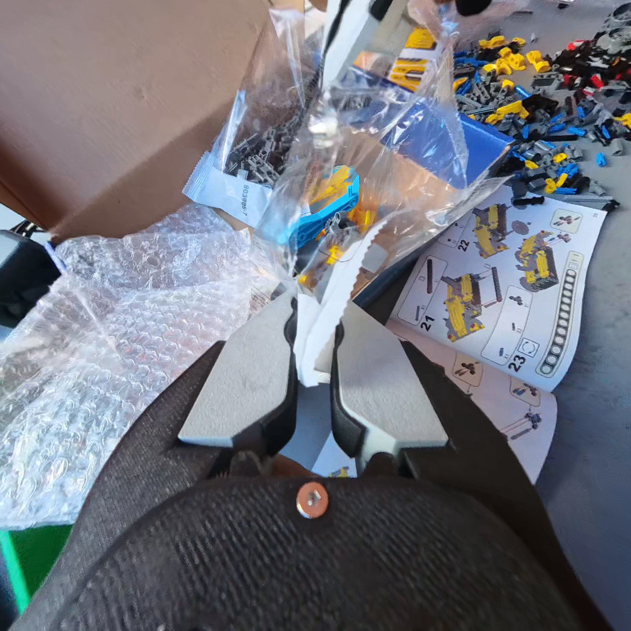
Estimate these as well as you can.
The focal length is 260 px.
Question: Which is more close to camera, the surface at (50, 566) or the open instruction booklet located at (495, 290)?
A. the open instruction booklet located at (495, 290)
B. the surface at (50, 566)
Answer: B.

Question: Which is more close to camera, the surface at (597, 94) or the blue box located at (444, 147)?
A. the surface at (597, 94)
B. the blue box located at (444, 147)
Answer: B.

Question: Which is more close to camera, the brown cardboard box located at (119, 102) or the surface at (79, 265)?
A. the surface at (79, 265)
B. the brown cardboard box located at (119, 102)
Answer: A.

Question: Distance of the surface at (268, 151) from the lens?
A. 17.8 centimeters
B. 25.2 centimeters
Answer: B.

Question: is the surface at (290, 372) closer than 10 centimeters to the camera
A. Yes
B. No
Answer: A.

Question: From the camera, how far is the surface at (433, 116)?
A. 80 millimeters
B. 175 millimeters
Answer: B.

